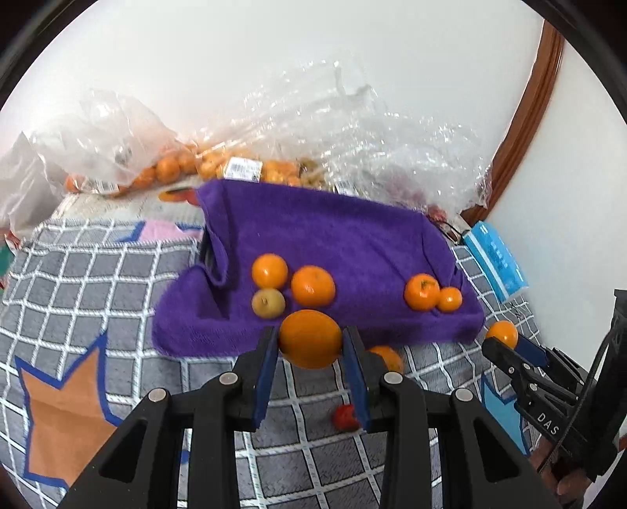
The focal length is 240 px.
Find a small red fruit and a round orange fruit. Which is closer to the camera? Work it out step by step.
Small red fruit: at (345, 421), depth: about 15.2 cm
Round orange fruit: at (310, 336), depth: about 11.0 cm
Depths: 11.0 < 15.2
Closer to the camera: round orange fruit
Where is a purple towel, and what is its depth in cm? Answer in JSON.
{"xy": [371, 246], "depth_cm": 31.8}
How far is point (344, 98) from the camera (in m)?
0.330
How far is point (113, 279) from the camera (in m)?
0.180
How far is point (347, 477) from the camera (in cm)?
12.9
